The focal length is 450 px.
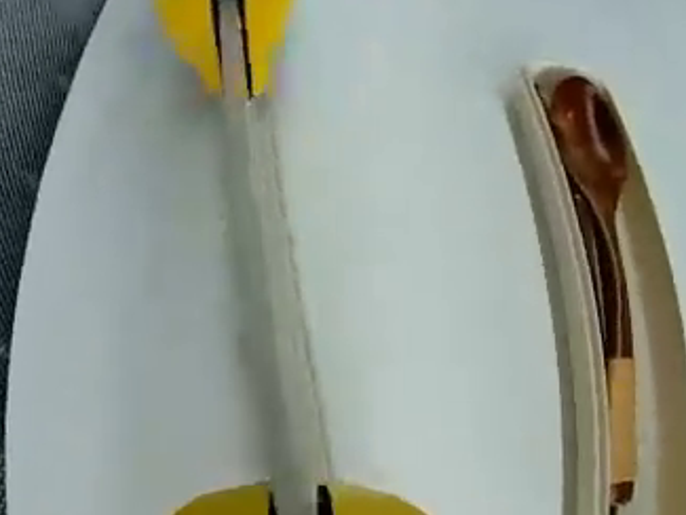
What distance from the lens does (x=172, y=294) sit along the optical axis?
0.155m

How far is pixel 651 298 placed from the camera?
6.21 inches

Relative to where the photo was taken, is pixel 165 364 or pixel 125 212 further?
pixel 125 212

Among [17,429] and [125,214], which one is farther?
[125,214]

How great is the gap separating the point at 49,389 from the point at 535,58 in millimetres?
292

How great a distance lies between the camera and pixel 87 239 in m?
0.161

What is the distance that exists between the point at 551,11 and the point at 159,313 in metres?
0.303

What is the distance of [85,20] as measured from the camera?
224mm

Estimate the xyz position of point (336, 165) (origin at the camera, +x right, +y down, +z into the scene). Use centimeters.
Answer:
(-0.2, -3.8, 18.2)

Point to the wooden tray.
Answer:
[659, 490]

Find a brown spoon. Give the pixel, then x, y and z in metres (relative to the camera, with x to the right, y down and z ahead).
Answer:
[594, 184], at (0.108, -0.032, 0.168)

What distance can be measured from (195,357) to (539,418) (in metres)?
0.127

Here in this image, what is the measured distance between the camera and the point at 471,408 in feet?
0.481

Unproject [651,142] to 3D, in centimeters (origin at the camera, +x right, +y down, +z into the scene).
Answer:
(18.2, -6.9, 21.0)

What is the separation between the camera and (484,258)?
0.170 meters

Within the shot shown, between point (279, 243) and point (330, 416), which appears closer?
point (330, 416)

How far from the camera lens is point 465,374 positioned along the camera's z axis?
151 mm

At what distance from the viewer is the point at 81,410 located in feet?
0.442

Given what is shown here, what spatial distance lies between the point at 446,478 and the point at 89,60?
0.266 meters
